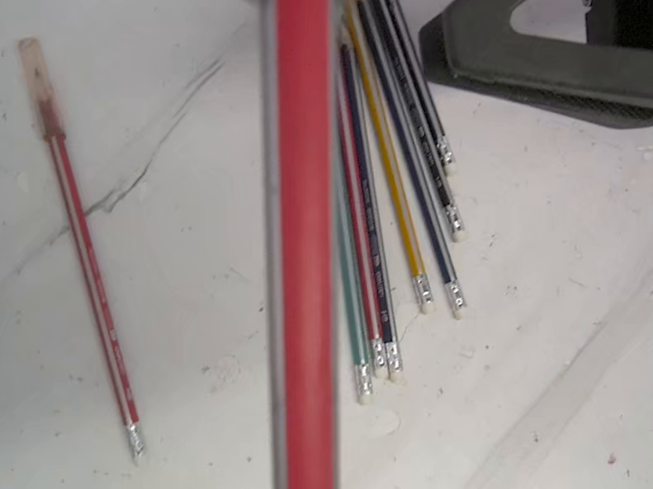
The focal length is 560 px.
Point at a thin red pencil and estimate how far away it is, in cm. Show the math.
Pixel: (36, 74)
Endpoints: (27, 38), (138, 456)
Size in the image = √((138 − 27)² + (456 − 38)²) = 432 px
Actual size ≈ 20.1 cm
Distance = focal length × actual size / size in the image = 560 × 20.1 / 432 = 26.1 cm
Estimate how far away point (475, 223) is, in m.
0.305
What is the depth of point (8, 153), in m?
0.270
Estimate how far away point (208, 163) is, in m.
0.285
